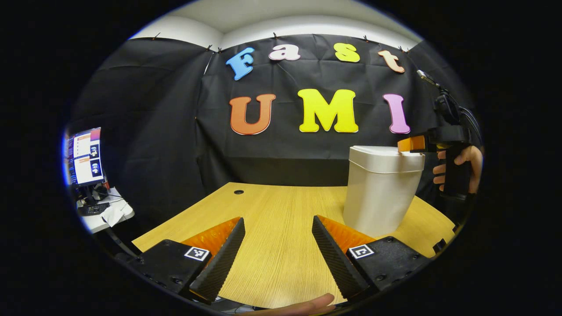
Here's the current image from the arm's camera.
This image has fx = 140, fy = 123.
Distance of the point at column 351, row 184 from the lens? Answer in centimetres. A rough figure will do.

About 40 cm from the camera.

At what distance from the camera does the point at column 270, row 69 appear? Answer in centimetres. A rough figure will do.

About 73 cm from the camera.

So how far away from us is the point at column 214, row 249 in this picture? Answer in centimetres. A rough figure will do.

8 cm.

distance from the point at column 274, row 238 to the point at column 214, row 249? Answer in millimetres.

The distance is about 327 mm.

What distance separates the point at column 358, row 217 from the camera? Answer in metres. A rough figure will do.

It's about 0.31 m away.

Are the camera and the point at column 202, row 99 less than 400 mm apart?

no

